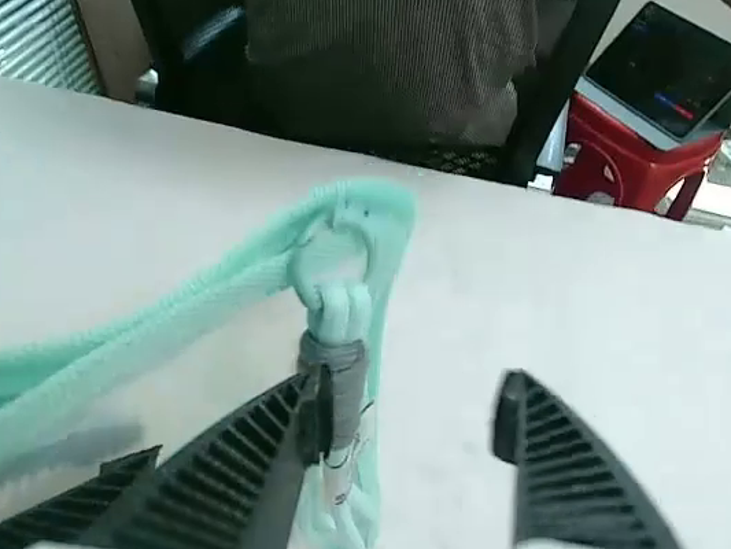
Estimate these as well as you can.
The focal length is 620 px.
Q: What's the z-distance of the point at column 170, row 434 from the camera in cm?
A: Its depth is about 33.1 cm.
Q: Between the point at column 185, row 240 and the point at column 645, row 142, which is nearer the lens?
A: The point at column 185, row 240 sits closer.
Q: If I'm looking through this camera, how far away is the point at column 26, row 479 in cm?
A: Around 30.6 cm.
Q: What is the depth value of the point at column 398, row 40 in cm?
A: Roughly 56.1 cm.
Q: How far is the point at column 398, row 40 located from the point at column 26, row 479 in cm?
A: Approximately 44.8 cm.
